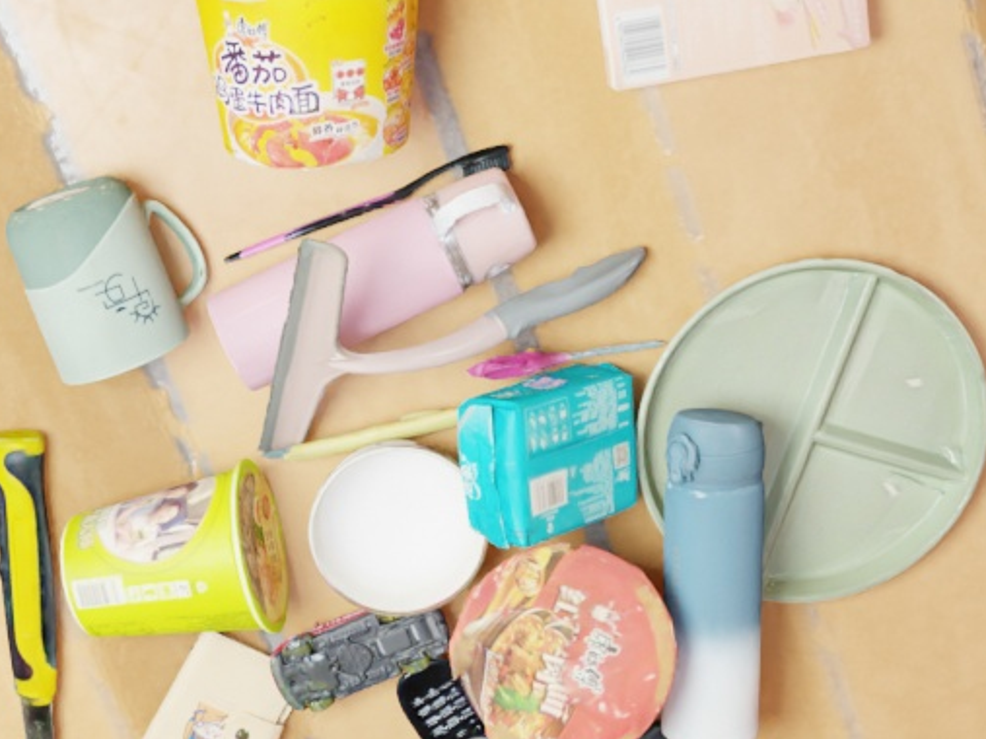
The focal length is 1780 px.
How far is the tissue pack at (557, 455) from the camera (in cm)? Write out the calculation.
Edges: (547, 372), (547, 540)
Actual size across the line of sight: about 10.5 cm
Size in pixels = 540 - 372 = 168 px
Depth = focal length * actual size / size in pixels = 1780 * 10.5 / 168 = 111.2 cm
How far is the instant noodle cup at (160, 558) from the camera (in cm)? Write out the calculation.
Edges: (58, 550), (288, 551)
Actual size across the line of sight: about 14.6 cm
Size in pixels = sqrt((288 - 58)^2 + (551 - 550)^2) = 230 px
Depth = focal length * actual size / size in pixels = 1780 * 14.6 / 230 = 113.0 cm
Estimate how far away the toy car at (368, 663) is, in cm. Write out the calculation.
Edges: (277, 686), (444, 615)
Actual size across the line of sight: about 12.0 cm
Size in pixels = sqrt((444 - 277)^2 + (686 - 615)^2) = 181 px
Depth = focal length * actual size / size in pixels = 1780 * 12.0 / 181 = 118.0 cm
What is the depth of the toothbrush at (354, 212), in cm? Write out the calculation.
Edges: (230, 253), (512, 160)
Actual size across the line of sight: about 18.4 cm
Size in pixels = sqrt((512 - 230)^2 + (253 - 160)^2) = 297 px
Depth = focal length * actual size / size in pixels = 1780 * 18.4 / 297 = 110.3 cm
